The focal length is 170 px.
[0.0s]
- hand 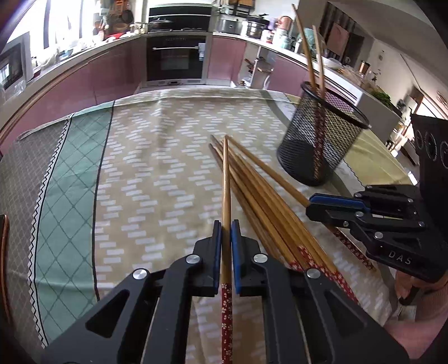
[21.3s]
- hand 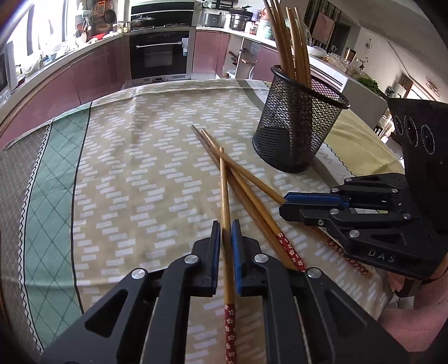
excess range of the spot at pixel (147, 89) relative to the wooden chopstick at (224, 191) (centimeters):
9
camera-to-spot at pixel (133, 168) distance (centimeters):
16
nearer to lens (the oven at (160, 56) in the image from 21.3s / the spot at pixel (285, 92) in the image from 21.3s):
spot at pixel (285, 92) in the image from 21.3s
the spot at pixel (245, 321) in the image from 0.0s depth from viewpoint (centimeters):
9
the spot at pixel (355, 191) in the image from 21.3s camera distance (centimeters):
12
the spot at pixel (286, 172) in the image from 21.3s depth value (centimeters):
19
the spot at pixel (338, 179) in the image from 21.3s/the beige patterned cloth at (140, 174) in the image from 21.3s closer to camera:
beige patterned cloth at (140, 174) in the image from 21.3s
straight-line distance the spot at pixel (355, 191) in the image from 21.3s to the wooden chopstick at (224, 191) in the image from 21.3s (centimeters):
12
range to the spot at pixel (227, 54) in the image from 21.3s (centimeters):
164
